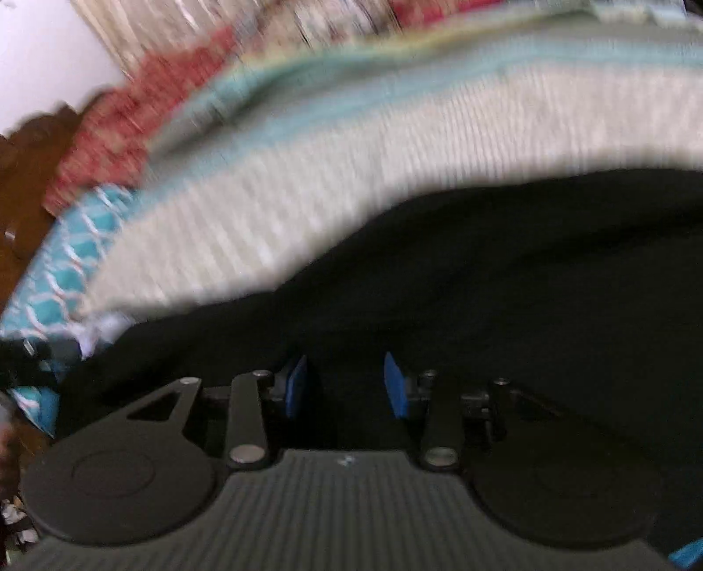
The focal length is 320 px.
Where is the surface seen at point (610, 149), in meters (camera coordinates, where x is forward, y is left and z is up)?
(0.157, -0.187, 0.092)

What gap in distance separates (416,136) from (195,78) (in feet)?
2.73

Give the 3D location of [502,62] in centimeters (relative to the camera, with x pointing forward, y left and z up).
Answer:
(28.6, -18.7, 25.7)

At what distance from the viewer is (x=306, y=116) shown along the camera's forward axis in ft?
1.37

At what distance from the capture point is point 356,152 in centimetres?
30.3

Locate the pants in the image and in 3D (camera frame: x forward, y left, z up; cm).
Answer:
[527, 272], at (13.3, -8.5, 0.4)

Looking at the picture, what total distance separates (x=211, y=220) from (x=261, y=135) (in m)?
0.18

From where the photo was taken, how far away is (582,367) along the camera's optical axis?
9.9 centimetres

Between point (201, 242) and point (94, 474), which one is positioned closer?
point (94, 474)

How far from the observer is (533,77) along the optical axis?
24.2cm

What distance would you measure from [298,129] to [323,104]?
63mm

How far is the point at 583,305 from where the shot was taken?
112 millimetres

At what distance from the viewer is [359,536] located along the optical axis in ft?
0.12

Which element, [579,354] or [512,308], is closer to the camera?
[579,354]

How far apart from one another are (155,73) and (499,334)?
1185 millimetres

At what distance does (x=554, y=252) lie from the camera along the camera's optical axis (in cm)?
13.1

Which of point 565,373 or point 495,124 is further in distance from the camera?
point 495,124

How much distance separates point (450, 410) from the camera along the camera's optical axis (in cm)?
7.2
